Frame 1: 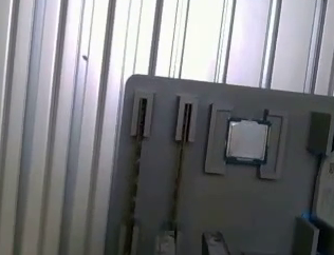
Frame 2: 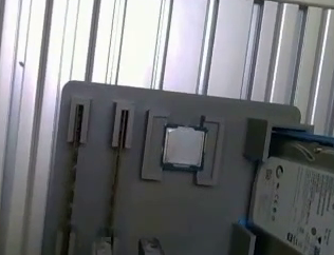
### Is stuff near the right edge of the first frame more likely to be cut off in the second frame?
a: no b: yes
a: no

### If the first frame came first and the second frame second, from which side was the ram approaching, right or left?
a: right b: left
a: right

